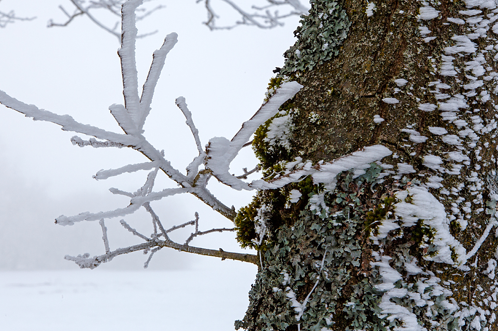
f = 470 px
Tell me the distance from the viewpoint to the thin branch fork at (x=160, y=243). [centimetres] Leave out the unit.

50.7

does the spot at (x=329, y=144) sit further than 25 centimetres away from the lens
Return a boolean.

true

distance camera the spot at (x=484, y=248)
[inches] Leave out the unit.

15.5

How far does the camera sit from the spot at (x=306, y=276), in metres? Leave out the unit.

0.397

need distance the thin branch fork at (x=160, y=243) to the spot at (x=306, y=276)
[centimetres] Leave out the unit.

18.3

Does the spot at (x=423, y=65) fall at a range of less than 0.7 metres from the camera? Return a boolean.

true

